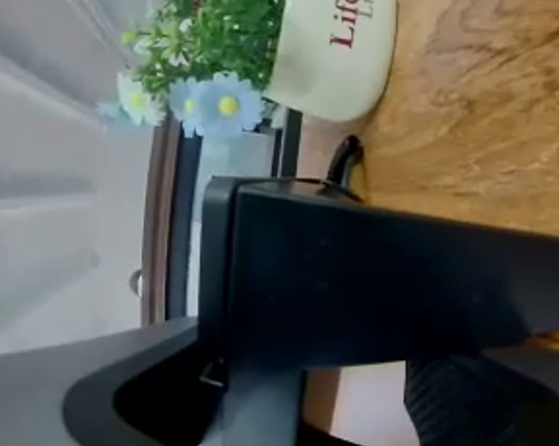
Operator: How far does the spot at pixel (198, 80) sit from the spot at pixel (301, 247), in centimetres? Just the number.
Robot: 14.1
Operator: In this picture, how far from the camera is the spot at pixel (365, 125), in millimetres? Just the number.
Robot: 210
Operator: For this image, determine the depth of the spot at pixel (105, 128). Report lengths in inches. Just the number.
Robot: 180.3
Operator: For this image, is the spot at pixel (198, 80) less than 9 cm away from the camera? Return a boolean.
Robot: False
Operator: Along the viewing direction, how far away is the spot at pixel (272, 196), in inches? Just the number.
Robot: 2.4
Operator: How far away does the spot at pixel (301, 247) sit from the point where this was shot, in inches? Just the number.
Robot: 2.4
